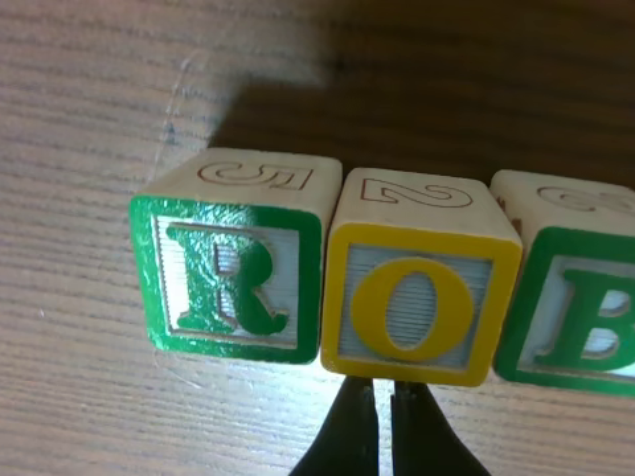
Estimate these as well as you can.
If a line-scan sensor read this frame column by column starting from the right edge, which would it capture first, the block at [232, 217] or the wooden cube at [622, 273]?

the wooden cube

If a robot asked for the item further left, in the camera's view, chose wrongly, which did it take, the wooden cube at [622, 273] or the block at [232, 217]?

the wooden cube

